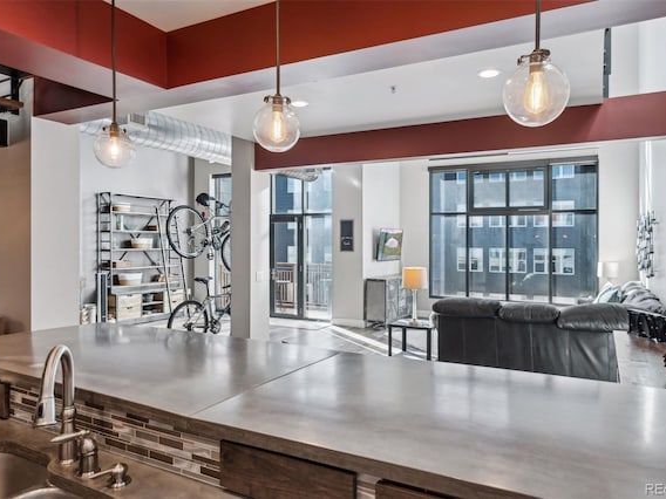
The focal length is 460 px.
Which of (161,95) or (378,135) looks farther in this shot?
(378,135)

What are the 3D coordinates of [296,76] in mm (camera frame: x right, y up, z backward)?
(-217, 1024, -2730)

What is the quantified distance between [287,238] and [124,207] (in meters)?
3.22

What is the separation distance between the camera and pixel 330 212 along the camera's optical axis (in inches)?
373

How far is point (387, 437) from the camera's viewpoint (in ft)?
3.58

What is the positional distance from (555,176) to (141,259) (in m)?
8.19

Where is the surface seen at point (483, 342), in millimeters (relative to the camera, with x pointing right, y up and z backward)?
(1451, -897, -4386)

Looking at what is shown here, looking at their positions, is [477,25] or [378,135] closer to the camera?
[477,25]

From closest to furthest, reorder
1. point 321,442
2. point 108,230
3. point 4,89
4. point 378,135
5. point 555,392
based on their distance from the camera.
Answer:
point 321,442 → point 555,392 → point 4,89 → point 378,135 → point 108,230

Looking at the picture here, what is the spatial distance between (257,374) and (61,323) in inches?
114

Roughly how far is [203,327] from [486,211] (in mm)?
5841

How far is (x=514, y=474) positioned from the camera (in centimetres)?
90

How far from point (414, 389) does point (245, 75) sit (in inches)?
82.2

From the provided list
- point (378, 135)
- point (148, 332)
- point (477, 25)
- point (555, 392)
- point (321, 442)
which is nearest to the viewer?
point (321, 442)

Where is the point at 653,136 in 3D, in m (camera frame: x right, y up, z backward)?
(2.76, 0.98, -3.89)

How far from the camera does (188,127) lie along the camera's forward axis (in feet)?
20.9

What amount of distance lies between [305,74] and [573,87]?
2.39 m

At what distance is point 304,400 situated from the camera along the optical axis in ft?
4.47

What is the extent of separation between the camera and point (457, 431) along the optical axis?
1116 mm

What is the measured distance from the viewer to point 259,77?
2.77 m

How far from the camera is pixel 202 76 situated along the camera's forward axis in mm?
2860

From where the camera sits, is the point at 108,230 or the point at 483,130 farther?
the point at 108,230

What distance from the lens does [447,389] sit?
145cm
